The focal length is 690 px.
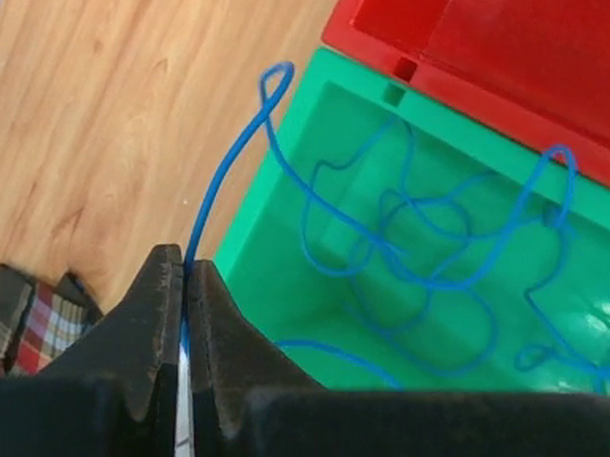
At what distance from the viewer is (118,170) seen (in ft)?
1.303

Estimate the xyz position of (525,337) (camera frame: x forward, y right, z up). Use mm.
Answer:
(306, 89, -44)

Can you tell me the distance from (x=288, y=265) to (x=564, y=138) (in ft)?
0.423

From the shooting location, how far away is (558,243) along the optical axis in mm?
297

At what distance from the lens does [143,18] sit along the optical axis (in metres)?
0.379

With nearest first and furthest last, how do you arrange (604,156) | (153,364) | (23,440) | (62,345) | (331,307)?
(23,440), (153,364), (604,156), (331,307), (62,345)

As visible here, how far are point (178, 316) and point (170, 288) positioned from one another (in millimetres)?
12

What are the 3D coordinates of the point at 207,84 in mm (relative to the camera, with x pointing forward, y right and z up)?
(366, -54, 78)

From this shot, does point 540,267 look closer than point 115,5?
Yes

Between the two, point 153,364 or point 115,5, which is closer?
point 153,364

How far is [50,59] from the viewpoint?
41.4 cm

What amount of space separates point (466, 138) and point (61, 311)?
0.277 metres

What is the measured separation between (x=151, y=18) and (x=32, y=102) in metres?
0.109

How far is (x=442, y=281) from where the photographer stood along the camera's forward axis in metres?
0.318

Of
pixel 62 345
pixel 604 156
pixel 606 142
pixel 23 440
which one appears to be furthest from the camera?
pixel 62 345

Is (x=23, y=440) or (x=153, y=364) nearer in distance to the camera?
(x=23, y=440)

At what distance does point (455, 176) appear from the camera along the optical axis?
311 mm

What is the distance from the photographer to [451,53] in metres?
0.305

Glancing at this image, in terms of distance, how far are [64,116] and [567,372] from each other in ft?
1.007

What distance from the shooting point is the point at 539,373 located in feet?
1.000

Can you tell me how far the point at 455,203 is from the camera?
0.312 meters

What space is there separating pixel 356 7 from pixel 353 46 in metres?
0.014

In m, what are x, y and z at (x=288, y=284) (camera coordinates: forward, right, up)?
(0.307, -0.009, -0.024)
